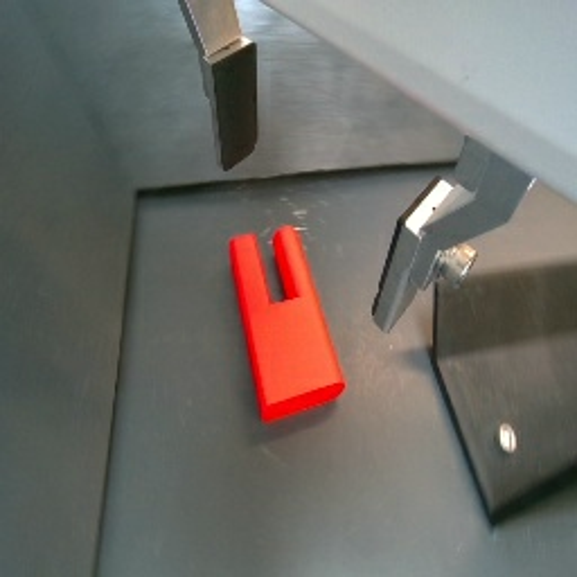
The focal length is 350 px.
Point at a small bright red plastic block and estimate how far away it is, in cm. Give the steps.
Position in the image: (294, 357)
Endpoints: (243, 330), (323, 313)
Size in the image = sqrt((323 - 243)^2 + (330 - 313)^2) = 82 px
Real size: about 5.2 cm
Depth = focal length * real size / size in the image = 350 * 5.2 / 82 = 22.2 cm
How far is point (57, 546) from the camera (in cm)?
15.9
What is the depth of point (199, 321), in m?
0.245
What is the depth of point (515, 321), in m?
0.237
